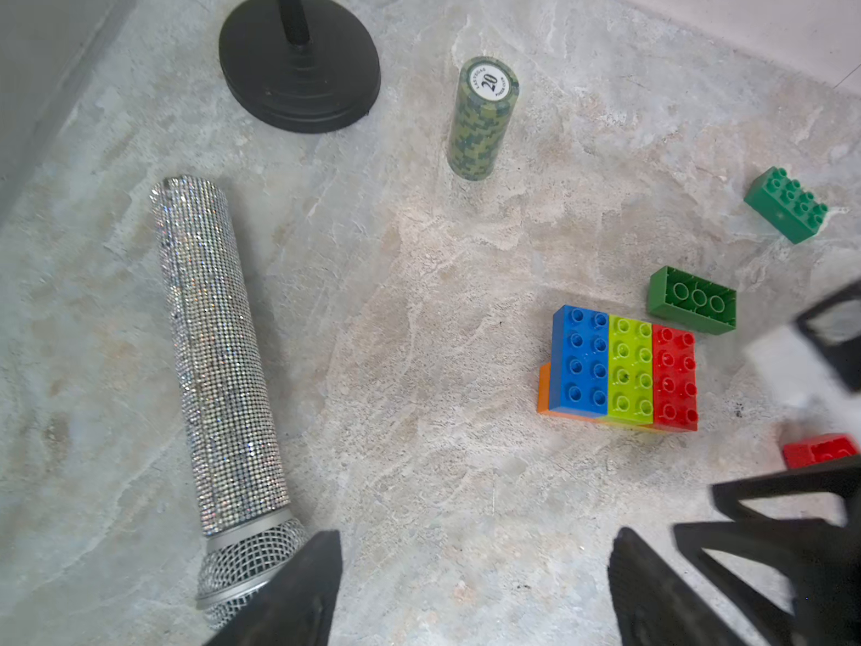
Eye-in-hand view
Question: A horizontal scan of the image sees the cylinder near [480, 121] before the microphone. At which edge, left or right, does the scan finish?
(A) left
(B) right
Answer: A

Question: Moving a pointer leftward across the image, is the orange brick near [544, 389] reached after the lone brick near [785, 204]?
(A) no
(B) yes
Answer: B

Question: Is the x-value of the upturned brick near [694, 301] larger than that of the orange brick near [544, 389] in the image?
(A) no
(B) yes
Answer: B

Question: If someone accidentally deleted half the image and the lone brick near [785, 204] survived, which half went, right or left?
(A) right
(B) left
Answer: B

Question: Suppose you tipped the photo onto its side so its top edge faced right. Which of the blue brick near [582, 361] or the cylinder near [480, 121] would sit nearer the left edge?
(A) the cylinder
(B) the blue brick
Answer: B

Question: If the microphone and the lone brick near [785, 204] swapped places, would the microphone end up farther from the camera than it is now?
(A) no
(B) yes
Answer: B

